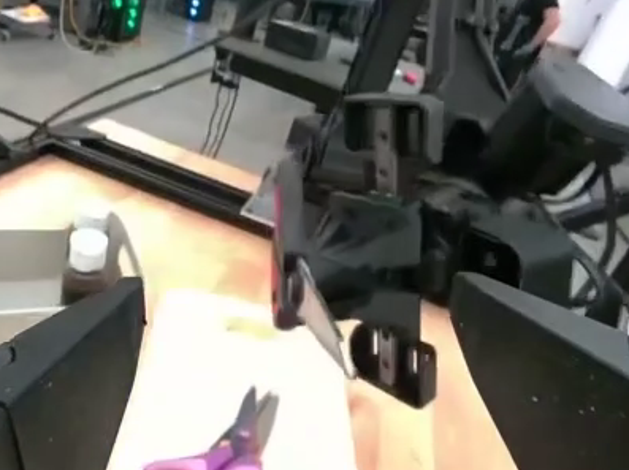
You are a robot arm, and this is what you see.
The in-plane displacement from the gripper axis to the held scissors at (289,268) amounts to 1cm to the right and 6cm down.
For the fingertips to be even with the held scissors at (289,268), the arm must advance 13cm.
